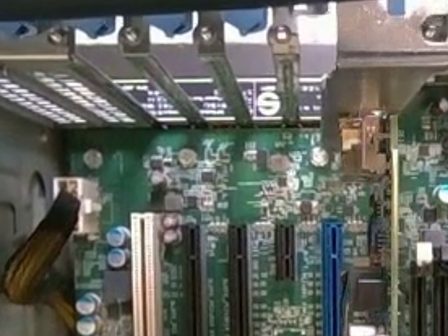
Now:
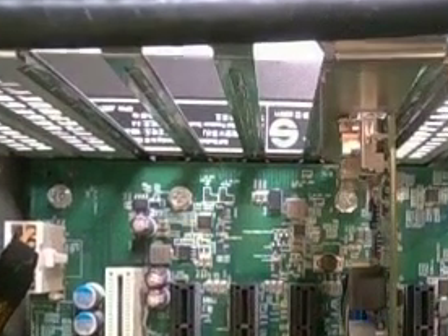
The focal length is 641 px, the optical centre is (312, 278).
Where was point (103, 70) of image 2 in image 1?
[124, 64]
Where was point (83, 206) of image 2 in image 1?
[112, 166]
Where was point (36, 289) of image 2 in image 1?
[79, 230]
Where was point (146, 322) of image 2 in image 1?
[164, 256]
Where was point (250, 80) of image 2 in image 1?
[227, 67]
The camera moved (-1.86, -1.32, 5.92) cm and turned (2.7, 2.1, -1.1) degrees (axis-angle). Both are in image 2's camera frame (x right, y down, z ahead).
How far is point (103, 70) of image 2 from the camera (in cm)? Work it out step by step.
Match in image 1: (124, 64)
Lens distortion: small
Corrected for the turn = (124, 64) rotated by (-2.7, -2.1, 1.1) degrees = (105, 91)
Shift in y = 91 − 70 = 21 px
Pixels from centre = 91 − 278 = -187 px
Depth = (focal length × move down − pixels from centre × move ahead) ÷ shift = (641 × (-1.32) − (-187) × 5.92) ÷ 21 = (-846.12 − (-1107.04)) ÷ 21 = 260.92 ÷ 21 = 12.4 cm
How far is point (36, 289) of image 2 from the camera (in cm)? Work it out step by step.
Match in image 1: (79, 230)
Lens distortion: small
Corrected for the turn = (79, 230) rotated by (-2.7, -2.1, 1.1) degrees = (53, 255)
Shift in y = 255 − 289 = -34 px
Pixels from centre = 255 − 278 = -23 px
Depth = (focal length × move down − pixels from centre × move ahead) ÷ shift = (641 × (-1.32) − (-23) × 5.92) ÷ (-34) = (-846.12 − (-136.16)) ÷ (-34) = -709.96 ÷ (-34) = 20.9 cm
